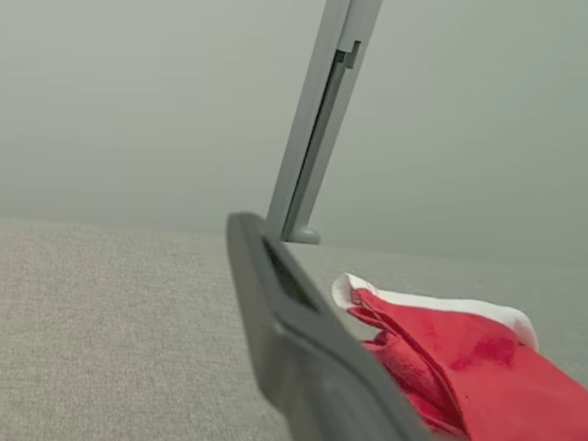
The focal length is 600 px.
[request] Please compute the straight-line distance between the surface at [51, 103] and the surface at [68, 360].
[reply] around 447 mm
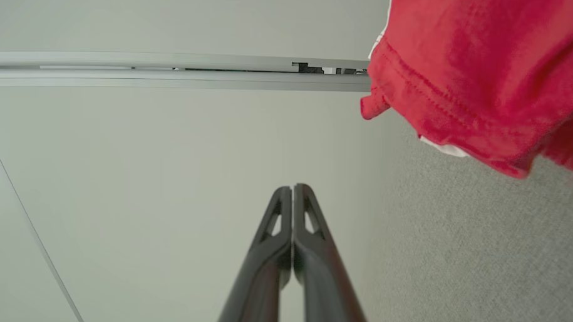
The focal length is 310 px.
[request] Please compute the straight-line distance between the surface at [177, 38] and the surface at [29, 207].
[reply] around 614 mm
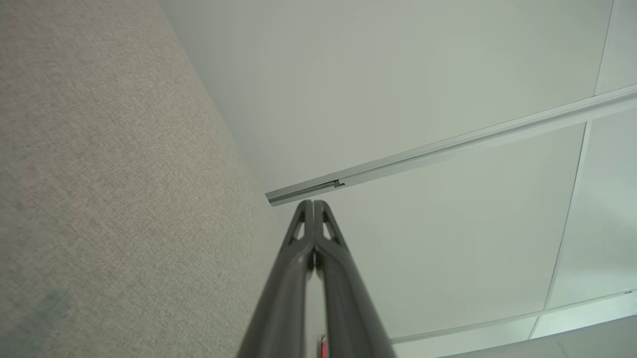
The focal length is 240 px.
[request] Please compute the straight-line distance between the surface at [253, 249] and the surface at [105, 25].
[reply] around 286 mm
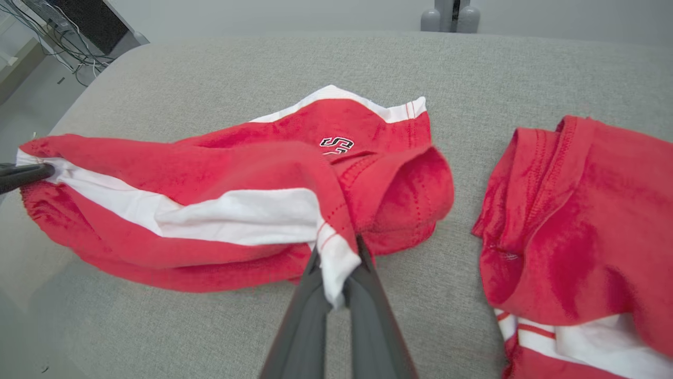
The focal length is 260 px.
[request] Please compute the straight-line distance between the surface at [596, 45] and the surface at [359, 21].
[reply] around 462 mm
